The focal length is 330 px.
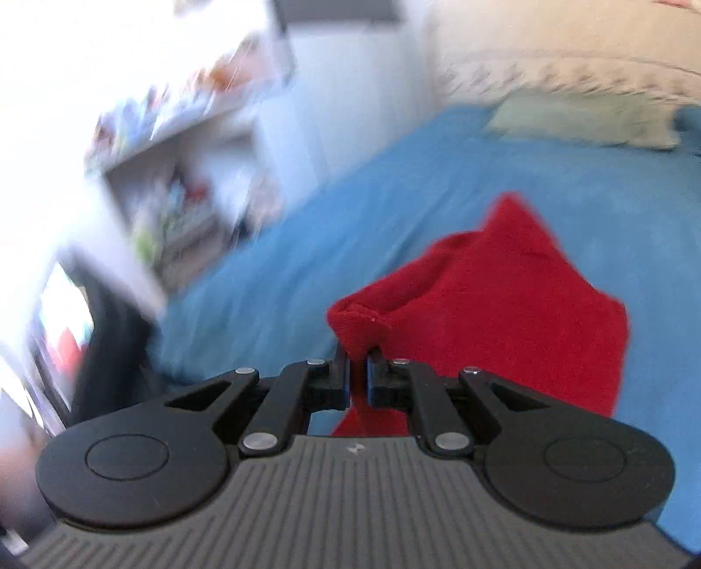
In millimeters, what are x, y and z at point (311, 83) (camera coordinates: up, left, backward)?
(696, 155, -946)

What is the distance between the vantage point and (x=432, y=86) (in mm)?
1166

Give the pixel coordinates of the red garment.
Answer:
(503,306)

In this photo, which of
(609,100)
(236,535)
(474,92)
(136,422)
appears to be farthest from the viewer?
(474,92)

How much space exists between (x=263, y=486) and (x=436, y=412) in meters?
0.042

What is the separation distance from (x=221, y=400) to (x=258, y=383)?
19mm

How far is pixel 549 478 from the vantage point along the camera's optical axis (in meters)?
0.044

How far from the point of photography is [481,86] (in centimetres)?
104.5

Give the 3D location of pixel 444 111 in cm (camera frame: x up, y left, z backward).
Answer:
(74.0, -36.2, -119.0)

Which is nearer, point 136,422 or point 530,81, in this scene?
point 136,422

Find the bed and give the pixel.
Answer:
[306, 244]

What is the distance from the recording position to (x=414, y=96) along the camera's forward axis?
1242 millimetres

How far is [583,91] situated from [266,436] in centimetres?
136.0

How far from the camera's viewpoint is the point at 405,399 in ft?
0.308

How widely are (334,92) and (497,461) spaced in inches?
49.11

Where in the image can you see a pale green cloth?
(582, 117)

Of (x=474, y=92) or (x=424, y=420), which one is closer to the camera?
(x=424, y=420)

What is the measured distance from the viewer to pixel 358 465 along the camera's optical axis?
54 mm

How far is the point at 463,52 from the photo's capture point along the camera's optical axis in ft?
3.312

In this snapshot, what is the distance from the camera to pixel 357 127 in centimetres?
116.2
